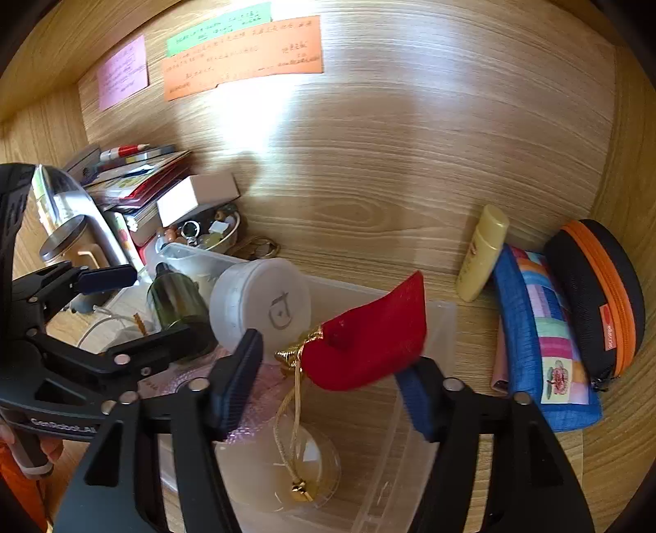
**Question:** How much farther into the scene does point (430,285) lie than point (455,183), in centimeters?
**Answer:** Point (430,285) sits 5 centimeters further back.

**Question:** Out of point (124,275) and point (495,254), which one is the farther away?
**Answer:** Point (495,254) is farther.

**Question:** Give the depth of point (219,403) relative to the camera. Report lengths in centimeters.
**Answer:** The depth is 7 centimeters.

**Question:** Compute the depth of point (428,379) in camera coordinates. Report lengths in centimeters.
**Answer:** Maybe 8 centimeters.

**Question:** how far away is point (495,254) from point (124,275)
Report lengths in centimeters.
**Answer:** Approximately 32 centimeters.

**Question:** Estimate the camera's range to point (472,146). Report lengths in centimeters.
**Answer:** 19 centimeters or so.

